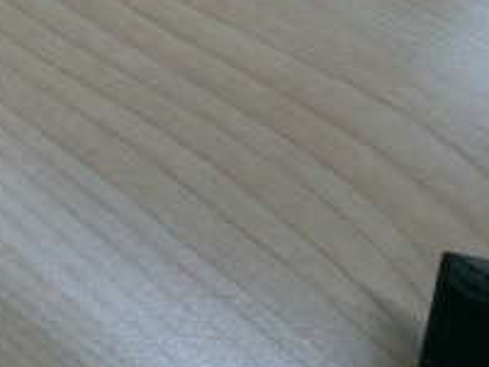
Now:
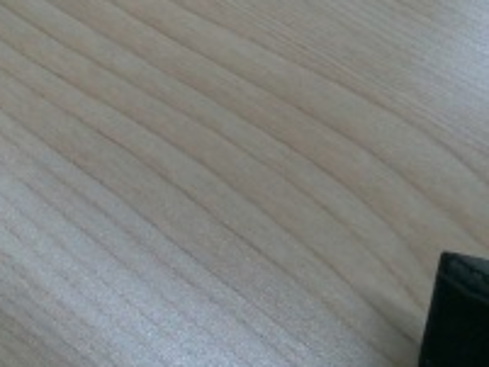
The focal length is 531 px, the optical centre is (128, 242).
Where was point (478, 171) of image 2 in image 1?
[481, 168]
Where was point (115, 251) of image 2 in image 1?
[120, 246]
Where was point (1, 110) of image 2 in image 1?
[6, 105]
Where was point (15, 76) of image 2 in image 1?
[21, 72]
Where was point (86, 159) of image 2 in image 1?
[91, 154]
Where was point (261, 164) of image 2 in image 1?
[265, 160]
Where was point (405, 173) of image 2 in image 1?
[408, 170]
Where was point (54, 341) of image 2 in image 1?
[59, 335]
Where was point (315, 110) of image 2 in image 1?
[319, 107]
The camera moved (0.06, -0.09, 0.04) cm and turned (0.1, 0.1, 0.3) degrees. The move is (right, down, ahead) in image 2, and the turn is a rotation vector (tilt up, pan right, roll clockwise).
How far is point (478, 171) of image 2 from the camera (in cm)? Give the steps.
In image 1: (481, 168)
Lens distortion: small
Corrected for the turn = (481, 168) rotated by (-0.1, -0.1, -0.3) degrees = (479, 167)
Disparity in y = 167 - 171 = -4 px, too small to triangulate
Estimated depth ≈ 11.8 cm
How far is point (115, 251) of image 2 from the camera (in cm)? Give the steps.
In image 1: (120, 246)
Lens distortion: small
Corrected for the turn = (120, 246) rotated by (-0.1, -0.1, -0.3) degrees = (119, 247)
Disparity in x = 119 - 115 = 4 px, too small to triangulate
Estimated depth ≈ 10.9 cm
